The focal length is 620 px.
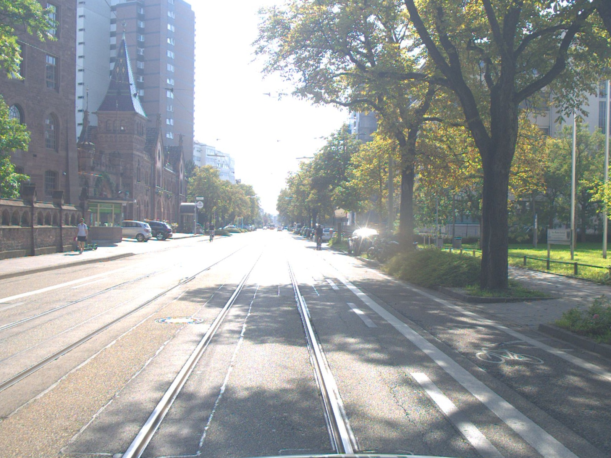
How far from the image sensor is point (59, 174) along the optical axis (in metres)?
43.4

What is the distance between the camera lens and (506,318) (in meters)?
11.8

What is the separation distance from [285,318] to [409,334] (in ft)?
7.89

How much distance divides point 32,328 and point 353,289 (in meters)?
8.64

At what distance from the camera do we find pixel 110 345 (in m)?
7.98

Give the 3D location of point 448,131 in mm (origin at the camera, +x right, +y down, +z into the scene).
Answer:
(6381, -4145, 27223)

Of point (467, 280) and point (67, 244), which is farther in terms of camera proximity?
point (67, 244)

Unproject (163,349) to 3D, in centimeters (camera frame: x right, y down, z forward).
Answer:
(-177, 143, 776)

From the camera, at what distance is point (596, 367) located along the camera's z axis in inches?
288

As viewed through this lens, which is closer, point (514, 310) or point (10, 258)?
point (514, 310)

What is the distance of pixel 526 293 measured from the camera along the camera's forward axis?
14.5m

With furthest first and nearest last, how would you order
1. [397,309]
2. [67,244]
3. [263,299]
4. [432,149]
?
[67,244]
[432,149]
[263,299]
[397,309]

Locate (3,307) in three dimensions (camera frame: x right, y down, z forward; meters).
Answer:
(-5.76, 1.43, 11.99)

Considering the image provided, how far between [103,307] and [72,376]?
5587 mm

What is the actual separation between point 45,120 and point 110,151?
2080 cm

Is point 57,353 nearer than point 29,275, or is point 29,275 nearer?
point 57,353

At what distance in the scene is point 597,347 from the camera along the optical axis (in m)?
8.53

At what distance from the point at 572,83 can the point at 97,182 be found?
151ft

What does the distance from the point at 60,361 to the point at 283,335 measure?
119 inches

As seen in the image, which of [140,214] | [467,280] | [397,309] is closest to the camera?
[397,309]

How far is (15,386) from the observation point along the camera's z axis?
6.01 meters

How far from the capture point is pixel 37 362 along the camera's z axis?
6966 mm

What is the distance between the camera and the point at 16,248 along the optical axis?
83.0ft
